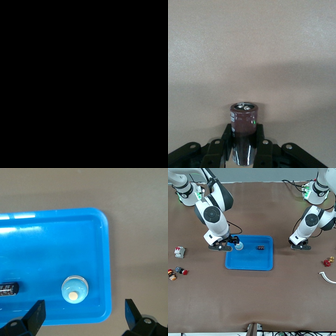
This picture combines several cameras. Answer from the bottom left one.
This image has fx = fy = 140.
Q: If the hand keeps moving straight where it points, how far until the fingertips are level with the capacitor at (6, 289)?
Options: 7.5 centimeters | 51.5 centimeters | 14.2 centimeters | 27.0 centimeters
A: 14.2 centimeters
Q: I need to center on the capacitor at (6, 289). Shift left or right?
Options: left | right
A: left
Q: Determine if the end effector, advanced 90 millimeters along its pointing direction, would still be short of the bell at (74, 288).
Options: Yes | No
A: Yes
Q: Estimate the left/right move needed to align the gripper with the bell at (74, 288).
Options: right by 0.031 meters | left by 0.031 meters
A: left by 0.031 meters
